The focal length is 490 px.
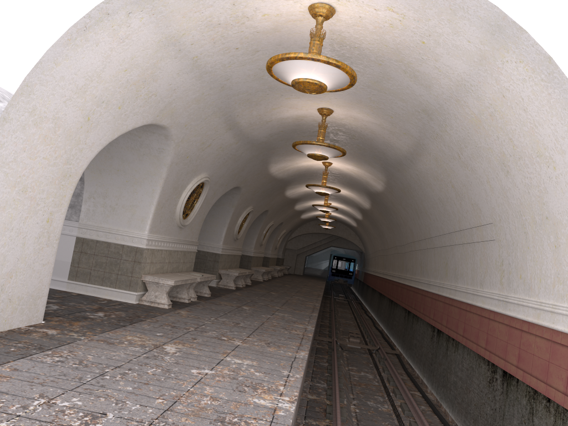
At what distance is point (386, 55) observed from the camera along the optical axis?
20.1 feet

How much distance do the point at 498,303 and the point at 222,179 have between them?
22.3 ft

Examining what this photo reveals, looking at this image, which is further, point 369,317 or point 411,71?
point 369,317

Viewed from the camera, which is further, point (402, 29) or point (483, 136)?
point (483, 136)

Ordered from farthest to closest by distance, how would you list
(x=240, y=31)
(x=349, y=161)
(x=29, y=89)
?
1. (x=349, y=161)
2. (x=240, y=31)
3. (x=29, y=89)

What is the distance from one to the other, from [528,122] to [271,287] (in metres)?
13.8

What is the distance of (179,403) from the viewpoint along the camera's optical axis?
382cm

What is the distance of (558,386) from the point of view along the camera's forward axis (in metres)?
4.75

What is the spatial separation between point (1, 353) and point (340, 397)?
217 inches

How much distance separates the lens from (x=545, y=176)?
503 centimetres

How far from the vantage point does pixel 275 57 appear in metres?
5.08

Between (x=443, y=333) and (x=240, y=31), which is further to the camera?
(x=443, y=333)

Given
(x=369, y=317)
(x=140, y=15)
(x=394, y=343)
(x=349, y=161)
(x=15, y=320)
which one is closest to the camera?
(x=140, y=15)

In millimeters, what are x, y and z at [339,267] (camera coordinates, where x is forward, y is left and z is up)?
(41615, -4669, -4575)

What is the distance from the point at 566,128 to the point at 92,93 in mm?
4736

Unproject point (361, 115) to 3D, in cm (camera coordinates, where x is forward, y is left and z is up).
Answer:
(884, -140, 175)

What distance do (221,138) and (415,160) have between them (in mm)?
3673

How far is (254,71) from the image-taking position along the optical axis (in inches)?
281

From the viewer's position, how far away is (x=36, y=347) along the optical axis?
473 cm

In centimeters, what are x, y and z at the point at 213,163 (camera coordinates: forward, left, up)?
(1018, 146, 102)

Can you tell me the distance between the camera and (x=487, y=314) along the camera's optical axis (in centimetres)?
710

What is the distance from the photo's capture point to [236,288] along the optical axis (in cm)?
1493

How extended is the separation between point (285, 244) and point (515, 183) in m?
27.3
